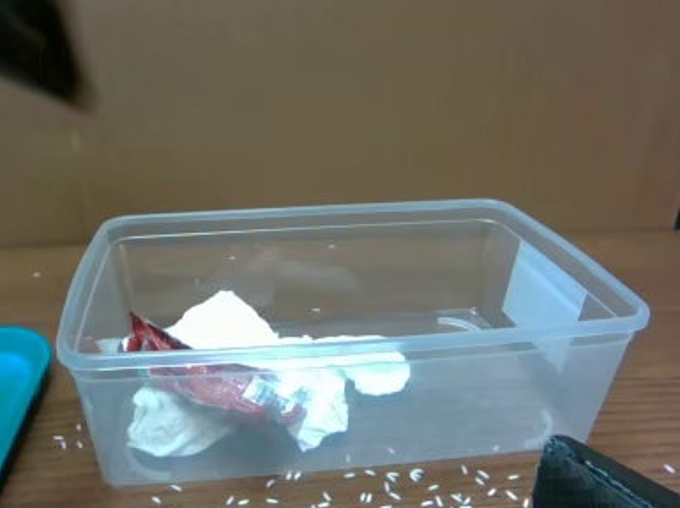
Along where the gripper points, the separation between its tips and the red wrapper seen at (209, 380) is 165 millimetres.
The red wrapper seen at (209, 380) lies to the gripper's left.
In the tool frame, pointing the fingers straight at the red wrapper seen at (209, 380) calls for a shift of 26 millimetres left and 106 millimetres down.
